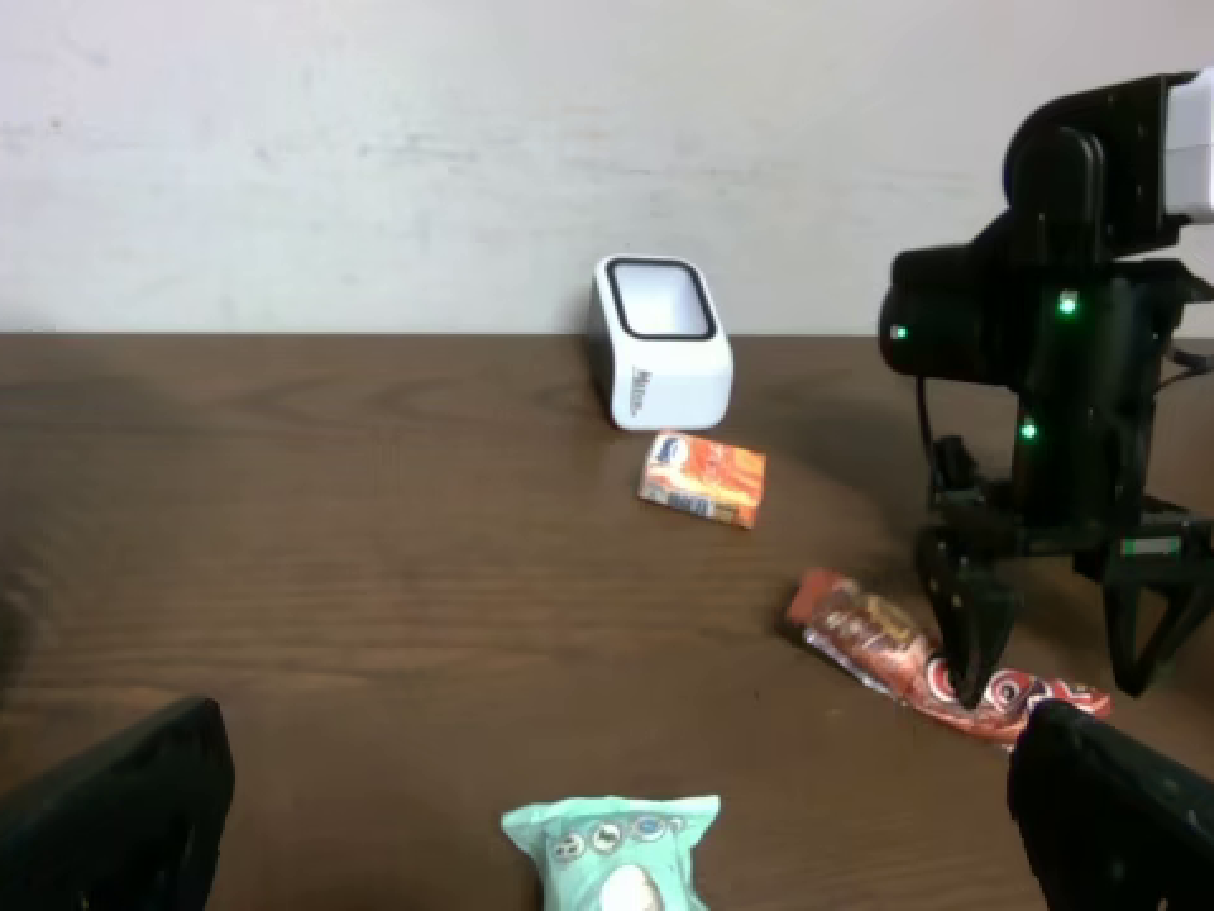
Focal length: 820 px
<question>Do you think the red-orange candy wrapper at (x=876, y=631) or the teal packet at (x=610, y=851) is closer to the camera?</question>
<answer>The teal packet</answer>
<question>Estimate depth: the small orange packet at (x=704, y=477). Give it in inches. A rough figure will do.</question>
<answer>About 20 inches</answer>
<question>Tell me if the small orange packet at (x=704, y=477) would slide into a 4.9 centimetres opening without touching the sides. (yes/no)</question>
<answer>No</answer>
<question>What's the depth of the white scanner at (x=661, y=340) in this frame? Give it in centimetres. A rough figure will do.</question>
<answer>About 56 centimetres</answer>
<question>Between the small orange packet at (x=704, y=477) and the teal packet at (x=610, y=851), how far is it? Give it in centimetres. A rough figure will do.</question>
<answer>About 26 centimetres</answer>
